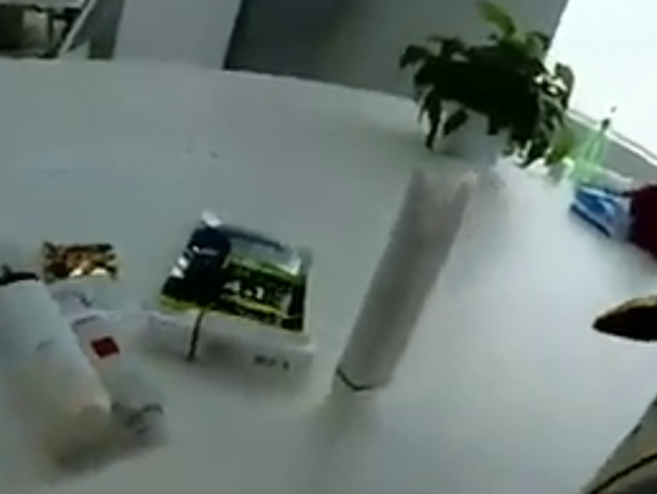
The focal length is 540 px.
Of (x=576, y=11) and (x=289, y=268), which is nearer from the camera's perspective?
(x=289, y=268)

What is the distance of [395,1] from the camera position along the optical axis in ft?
9.682

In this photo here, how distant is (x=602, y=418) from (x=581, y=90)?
7.621 ft

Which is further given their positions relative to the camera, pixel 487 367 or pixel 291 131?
pixel 291 131

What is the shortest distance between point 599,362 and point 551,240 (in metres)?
0.384

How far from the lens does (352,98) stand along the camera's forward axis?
58.35 inches

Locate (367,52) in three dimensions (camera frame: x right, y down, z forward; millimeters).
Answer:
(237, -1193, 3138)

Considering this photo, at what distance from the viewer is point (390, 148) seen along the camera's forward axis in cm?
106.1

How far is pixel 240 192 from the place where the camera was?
0.646 meters

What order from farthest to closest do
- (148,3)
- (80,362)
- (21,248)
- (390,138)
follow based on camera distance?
(148,3)
(390,138)
(21,248)
(80,362)

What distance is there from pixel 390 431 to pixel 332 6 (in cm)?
339.1

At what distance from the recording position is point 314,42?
3.436 metres

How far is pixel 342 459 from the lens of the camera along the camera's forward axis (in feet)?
1.057

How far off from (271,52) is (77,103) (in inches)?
124.79

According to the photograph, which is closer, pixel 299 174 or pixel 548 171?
pixel 299 174

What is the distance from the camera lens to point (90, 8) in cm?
161.8

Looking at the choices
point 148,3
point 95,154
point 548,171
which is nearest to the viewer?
point 95,154

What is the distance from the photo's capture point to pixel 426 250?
30.1cm

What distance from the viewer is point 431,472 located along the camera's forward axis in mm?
333

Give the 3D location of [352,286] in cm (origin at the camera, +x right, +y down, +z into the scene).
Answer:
(2.3, 3.8, 52.2)

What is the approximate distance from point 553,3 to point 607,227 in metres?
1.759

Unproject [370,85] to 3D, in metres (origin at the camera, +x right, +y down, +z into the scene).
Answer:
(0.252, -0.984, 3.165)

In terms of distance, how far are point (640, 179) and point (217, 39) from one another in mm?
2433
